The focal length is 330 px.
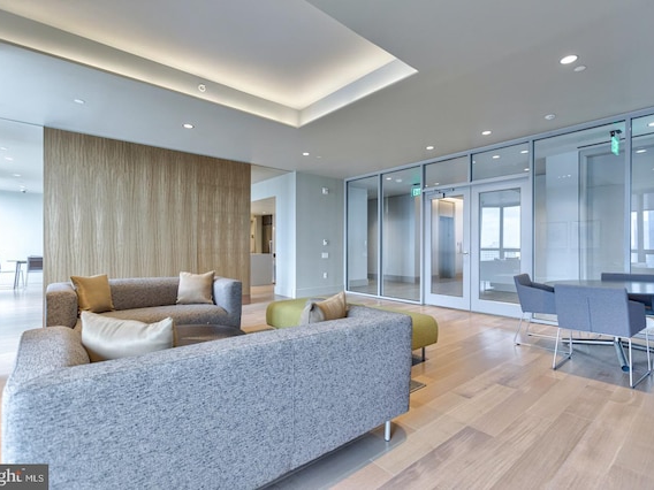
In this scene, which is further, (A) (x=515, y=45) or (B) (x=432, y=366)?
(B) (x=432, y=366)

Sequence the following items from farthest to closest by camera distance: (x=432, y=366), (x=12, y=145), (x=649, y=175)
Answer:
1. (x=12, y=145)
2. (x=649, y=175)
3. (x=432, y=366)

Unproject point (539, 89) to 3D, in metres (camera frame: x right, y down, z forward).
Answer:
(2.22, -1.62, 3.34)

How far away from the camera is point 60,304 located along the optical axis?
10.3 ft

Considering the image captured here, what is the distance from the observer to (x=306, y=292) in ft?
24.3

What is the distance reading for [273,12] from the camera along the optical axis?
276cm

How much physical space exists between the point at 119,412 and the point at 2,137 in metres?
6.74

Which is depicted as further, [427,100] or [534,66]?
[427,100]

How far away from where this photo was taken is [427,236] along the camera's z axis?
626 cm

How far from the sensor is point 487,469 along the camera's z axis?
1.67 meters

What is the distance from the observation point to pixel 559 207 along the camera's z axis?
4.63 m

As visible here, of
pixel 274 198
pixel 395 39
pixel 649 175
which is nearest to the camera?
pixel 395 39

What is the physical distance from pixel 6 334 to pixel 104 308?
2.06 meters

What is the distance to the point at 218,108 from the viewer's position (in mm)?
3991

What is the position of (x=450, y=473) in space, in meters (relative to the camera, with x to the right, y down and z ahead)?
(0.64, 1.17, 1.65)

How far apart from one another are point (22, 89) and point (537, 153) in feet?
21.1

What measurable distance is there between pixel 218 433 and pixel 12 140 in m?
6.99

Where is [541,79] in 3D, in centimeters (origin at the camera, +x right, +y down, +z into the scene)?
(212, -162, 315)

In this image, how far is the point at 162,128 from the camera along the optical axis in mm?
4613

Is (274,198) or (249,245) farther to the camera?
(274,198)

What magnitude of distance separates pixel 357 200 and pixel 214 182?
338 centimetres

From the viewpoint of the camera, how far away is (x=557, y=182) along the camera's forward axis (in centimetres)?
467

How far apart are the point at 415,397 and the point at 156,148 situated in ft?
17.6
